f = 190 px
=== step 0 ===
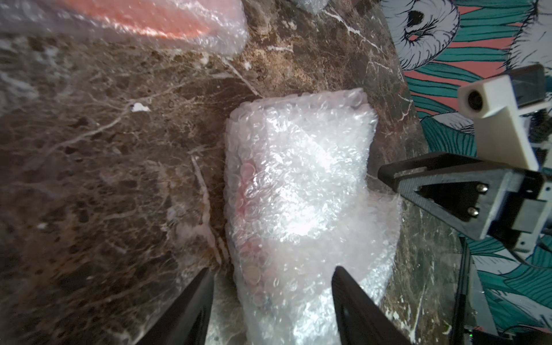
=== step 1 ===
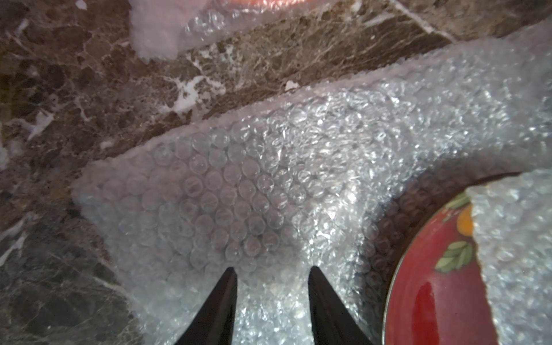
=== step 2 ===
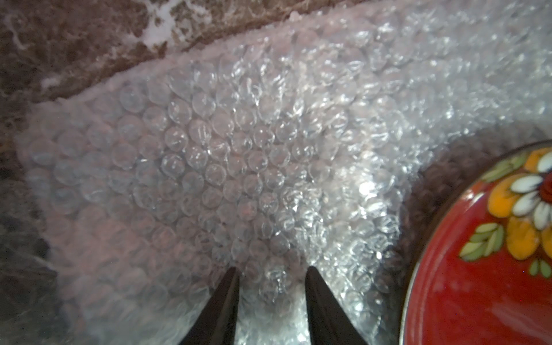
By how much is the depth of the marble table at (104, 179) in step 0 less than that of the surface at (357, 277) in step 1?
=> 23 mm
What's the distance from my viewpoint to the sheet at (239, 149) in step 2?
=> 96 mm
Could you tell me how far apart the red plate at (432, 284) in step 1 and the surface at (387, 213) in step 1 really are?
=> 48 mm
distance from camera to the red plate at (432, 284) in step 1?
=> 120 mm
